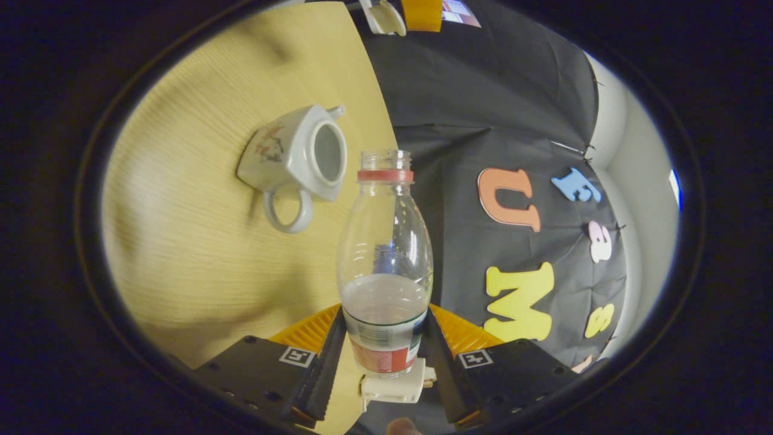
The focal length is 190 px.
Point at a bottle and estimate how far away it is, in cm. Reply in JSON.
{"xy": [384, 249], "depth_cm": 9.5}
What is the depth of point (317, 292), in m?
0.20
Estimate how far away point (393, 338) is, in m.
0.10
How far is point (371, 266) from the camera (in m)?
0.10
